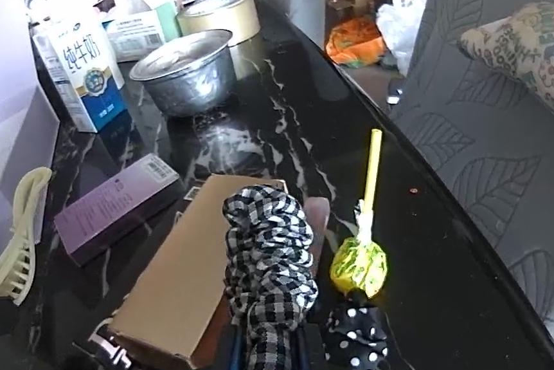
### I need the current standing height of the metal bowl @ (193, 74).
5.8cm.

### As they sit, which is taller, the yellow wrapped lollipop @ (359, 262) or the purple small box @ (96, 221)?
The yellow wrapped lollipop.

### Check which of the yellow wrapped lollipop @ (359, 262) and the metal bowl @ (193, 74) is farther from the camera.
The metal bowl.

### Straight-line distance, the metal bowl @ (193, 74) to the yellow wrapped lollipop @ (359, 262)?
21.5cm.

